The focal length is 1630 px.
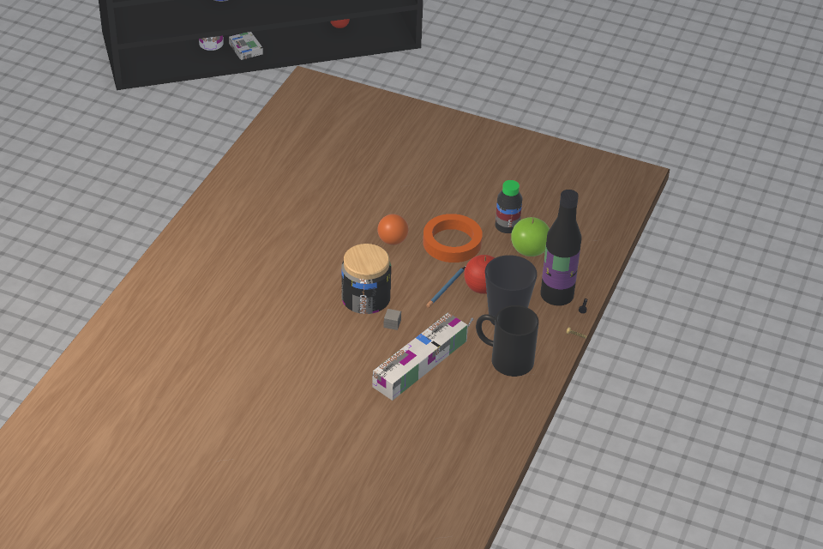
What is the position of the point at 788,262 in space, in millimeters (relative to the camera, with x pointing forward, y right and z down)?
(4199, 971, -32)

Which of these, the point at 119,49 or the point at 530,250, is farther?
the point at 119,49

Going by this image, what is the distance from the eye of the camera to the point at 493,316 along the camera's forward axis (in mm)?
2740

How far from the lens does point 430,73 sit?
4.756m

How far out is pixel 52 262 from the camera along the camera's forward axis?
411.7cm

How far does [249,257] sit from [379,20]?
210.4 centimetres

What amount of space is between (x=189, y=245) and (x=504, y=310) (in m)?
0.620

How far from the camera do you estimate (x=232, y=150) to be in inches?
125.27

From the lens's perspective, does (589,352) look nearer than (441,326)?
No

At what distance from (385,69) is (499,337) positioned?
2175 millimetres

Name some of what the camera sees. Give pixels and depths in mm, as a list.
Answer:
- mug (512,339): 2700 mm
- jar (366,279): 2798 mm

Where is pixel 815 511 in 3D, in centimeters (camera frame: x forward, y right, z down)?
(359.8, 89.3, 52.3)

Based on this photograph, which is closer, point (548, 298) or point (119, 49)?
point (548, 298)

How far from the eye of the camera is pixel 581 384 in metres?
3.859

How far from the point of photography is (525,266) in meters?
2.821

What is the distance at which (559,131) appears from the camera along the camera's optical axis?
14.998 feet

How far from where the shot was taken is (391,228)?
295.4 centimetres

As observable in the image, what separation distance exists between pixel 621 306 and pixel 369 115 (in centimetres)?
106.8
